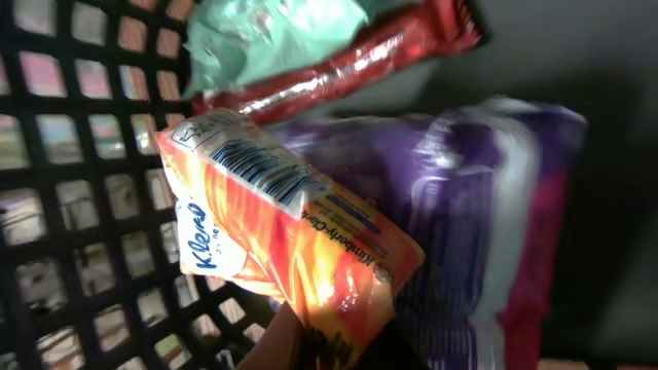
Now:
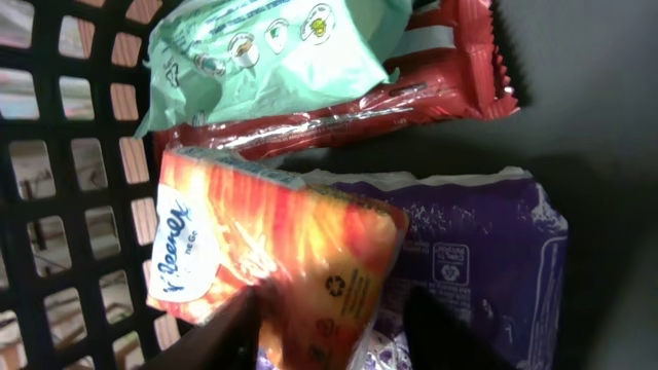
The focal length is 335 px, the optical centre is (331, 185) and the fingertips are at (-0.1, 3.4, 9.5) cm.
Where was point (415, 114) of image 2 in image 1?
[399, 57]
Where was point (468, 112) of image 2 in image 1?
[439, 48]
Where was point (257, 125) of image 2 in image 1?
[276, 86]
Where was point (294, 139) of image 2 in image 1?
[306, 95]
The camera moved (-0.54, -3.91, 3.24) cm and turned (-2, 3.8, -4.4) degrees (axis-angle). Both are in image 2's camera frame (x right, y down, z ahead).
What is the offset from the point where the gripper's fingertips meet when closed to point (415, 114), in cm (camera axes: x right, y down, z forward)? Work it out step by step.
In image 1: (399, 57)
Lens distortion: small
Without the rotation = (399, 57) rotated by (2, -3.8, 4.4) degrees = (387, 50)
Parallax in y = 50 − 114 = -64 px
Pixels from centre = 50 − 185 = -135 px
Depth = (focal length × move down − pixels from centre × move ahead) / parallax = (335 × (-3.91) − (-135) × 3.24) / (-64) = (-1309.85 − (-437.4)) / (-64) = -872.45 / (-64) = 13.6 cm
Right of the camera = (x − centre x) × depth / focal length = (415 − 331) × 13.6 / 335 = 3.4 cm
Down from the camera = (y − centre y) × depth / focal length = (114 − 185) × 13.6 / 335 = -2.9 cm
Offset = (right, down, depth) − fingertips = (3.4, -2.9, 13.6) − (-0.1, 3.4, 9.5) = (3.5, -6.3, 4.1) cm
Is that point where the fingertips would close? no
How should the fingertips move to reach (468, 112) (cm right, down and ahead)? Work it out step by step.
In image 1: (439, 48)
Lens distortion: small
Without the rotation = (439, 48) rotated by (2, -3.8, 4.4) degrees = (427, 45)
Parallax in y = 45 − 112 = -67 px
Pixels from centre = 45 − 185 = -140 px
Depth = (focal length × move down − pixels from centre × move ahead) / parallax = (335 × (-3.91) − (-140) × 3.24) / (-67) = (-1309.85 − (-453.6)) / (-67) = -856.25 / (-67) = 12.8 cm
Right of the camera = (x − centre x) × depth / focal length = (468 − 331) × 12.8 / 335 = 5.2 cm
Down from the camera = (y − centre y) × depth / focal length = (112 − 185) × 12.8 / 335 = -2.8 cm
Offset = (right, down, depth) − fingertips = (5.2, -2.8, 12.8) − (-0.1, 3.4, 9.5) = (5.3, -6.2, 3.3) cm
Is that point where the fingertips would close? no
